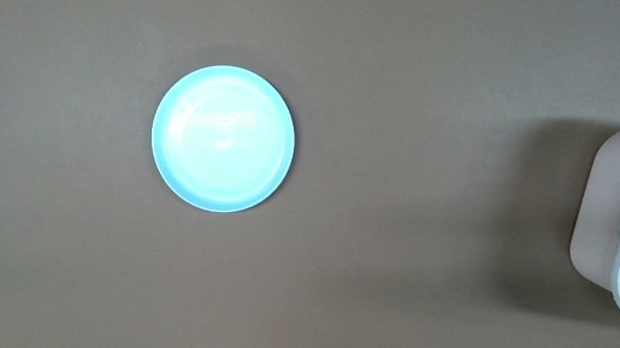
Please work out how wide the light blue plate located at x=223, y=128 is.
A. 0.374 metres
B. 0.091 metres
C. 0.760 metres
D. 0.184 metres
D
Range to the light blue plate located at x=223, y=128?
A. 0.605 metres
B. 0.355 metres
A
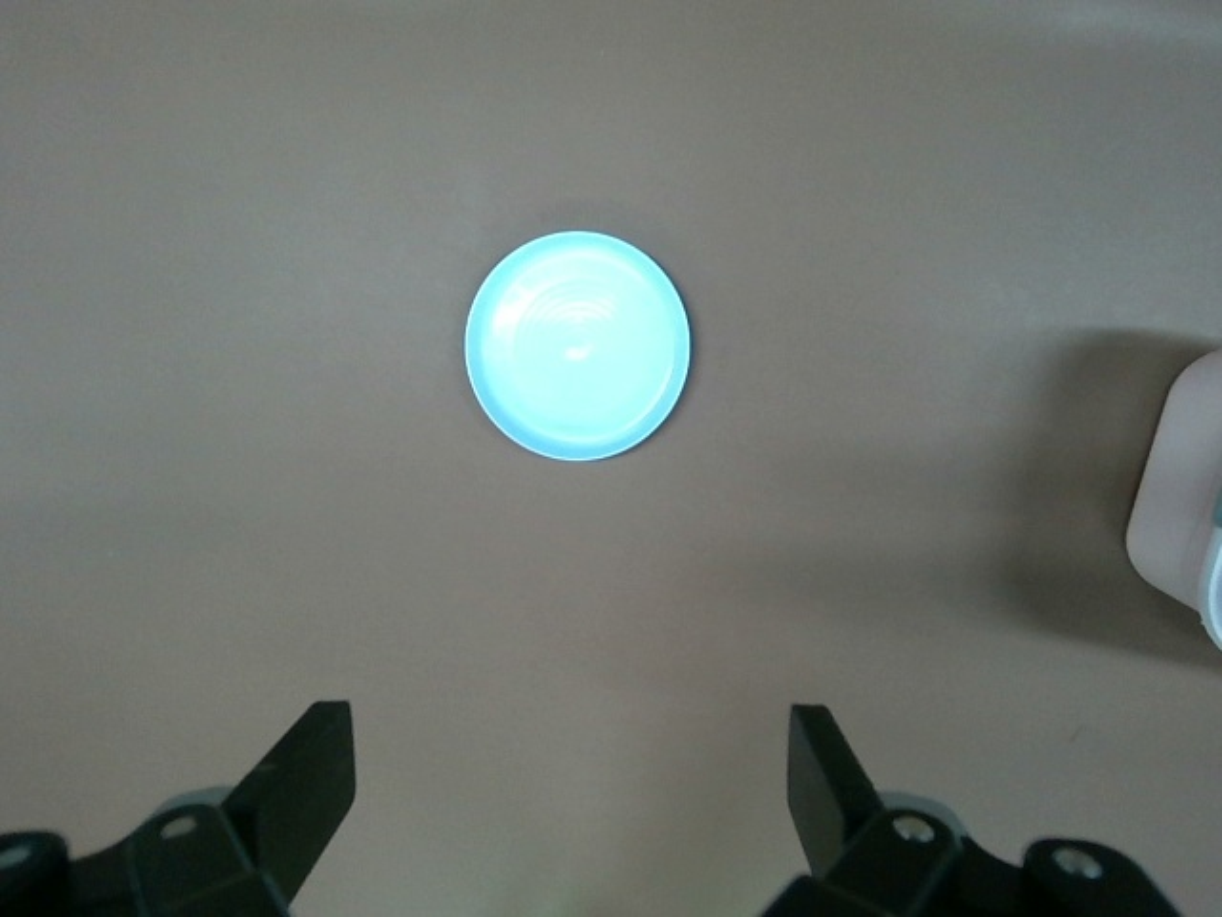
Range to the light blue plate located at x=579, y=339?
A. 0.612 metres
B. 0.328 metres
A
